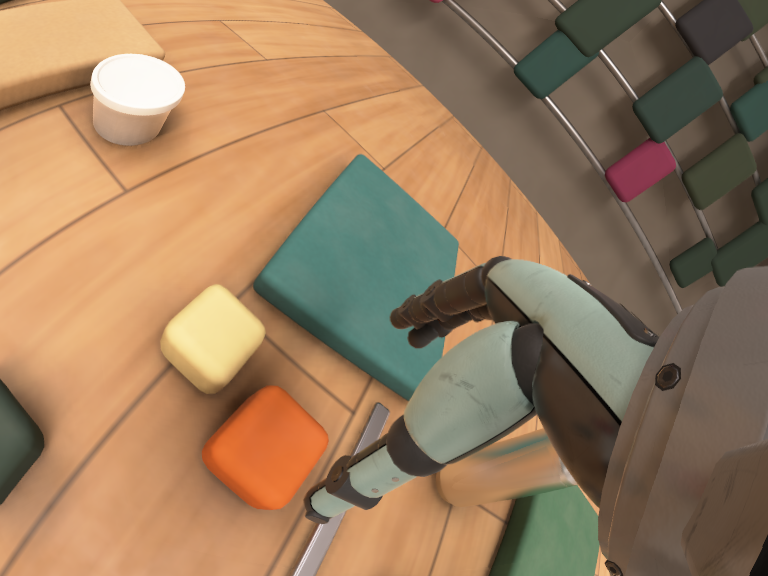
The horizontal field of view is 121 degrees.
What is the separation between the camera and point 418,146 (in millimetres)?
710

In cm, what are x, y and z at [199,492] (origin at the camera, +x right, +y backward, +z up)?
(-11.9, -18.9, -13.2)

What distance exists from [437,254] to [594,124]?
5.416 ft

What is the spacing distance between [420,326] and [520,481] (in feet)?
0.602

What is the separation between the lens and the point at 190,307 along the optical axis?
0.210 meters

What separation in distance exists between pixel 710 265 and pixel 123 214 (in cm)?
227.3

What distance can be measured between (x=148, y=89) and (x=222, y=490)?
1.100 ft

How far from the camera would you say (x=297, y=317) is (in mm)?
299

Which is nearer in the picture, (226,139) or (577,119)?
(226,139)

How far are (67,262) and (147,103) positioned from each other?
151 mm

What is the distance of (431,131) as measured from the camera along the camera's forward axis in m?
0.823

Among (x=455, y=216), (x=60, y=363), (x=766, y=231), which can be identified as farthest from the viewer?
(x=766, y=231)

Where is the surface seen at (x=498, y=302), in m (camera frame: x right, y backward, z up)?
(0.031, -0.096, -0.004)

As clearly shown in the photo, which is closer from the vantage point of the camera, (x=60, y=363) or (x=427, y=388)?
(x=427, y=388)

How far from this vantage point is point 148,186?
268 mm

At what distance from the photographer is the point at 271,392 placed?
215 mm

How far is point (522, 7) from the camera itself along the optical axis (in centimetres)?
131.0

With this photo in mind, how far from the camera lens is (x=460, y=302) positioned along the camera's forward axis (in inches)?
5.32

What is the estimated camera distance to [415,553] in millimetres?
261

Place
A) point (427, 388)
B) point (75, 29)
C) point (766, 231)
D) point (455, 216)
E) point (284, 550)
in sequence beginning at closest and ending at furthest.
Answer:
point (427, 388), point (284, 550), point (75, 29), point (455, 216), point (766, 231)

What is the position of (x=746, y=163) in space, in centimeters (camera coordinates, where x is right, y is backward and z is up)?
(172.3, -103.7, 59.2)

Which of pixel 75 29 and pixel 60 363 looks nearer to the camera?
pixel 60 363

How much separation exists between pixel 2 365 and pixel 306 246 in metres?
0.267
